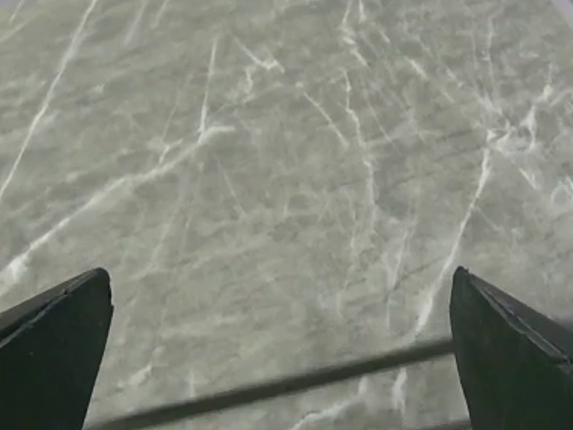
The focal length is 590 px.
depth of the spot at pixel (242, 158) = 358 mm.
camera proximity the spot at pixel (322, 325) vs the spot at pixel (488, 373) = The spot at pixel (488, 373).
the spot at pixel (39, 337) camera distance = 112 mm.
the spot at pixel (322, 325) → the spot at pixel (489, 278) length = 86 mm.
